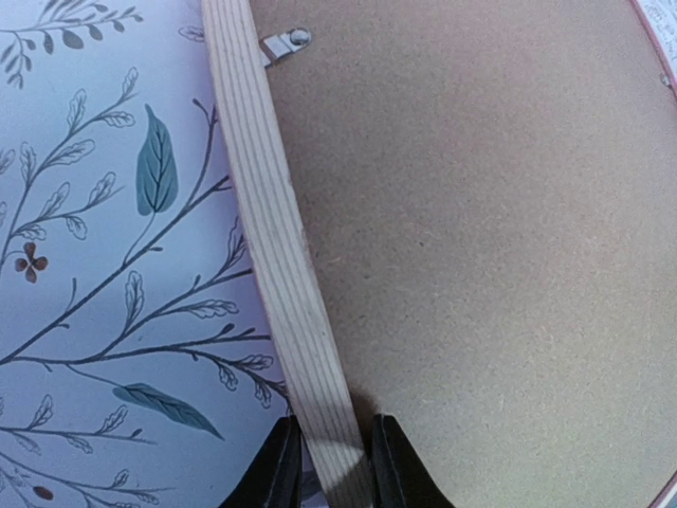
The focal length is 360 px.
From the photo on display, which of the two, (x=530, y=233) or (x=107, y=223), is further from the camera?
(x=530, y=233)

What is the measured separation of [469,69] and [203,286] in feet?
0.395

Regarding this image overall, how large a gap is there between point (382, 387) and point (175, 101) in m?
0.110

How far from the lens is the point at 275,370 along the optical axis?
101 millimetres

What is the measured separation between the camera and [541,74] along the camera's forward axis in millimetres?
128

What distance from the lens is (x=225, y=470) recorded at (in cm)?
9.3

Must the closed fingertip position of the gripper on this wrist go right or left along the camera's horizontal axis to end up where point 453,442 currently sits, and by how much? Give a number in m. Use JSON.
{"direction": "right", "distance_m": 0.040}

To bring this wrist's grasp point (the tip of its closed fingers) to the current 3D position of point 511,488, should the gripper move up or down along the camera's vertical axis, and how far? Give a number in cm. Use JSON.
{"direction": "down", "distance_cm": 4.4}

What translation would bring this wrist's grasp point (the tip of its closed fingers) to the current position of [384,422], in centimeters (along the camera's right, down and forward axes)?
(1.2, -0.7, -0.8)

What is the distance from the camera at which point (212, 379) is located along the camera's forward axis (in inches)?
3.77

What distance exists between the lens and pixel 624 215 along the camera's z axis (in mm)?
131

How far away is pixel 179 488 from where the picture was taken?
0.291ft

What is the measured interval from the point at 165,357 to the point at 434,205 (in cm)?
9.4

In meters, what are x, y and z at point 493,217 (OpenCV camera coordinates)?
(0.054, -0.011, 0.115)

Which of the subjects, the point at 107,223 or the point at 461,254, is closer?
the point at 107,223

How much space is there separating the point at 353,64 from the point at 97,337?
11.8 cm

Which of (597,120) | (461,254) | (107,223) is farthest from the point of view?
(597,120)

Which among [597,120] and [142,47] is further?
[597,120]

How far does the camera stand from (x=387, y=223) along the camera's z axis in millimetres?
108

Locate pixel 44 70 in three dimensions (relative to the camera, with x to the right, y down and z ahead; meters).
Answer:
(-0.102, -0.063, 0.087)

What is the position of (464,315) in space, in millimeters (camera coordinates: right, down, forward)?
(42, 22, 110)

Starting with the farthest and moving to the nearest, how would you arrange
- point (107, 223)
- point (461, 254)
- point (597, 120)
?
point (597, 120)
point (461, 254)
point (107, 223)

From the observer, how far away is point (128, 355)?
0.090m

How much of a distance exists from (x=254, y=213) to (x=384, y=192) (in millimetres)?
41

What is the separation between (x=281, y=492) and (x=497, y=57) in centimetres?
16.2

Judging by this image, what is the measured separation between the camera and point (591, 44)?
13.9 centimetres

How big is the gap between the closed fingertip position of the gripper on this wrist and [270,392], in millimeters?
23
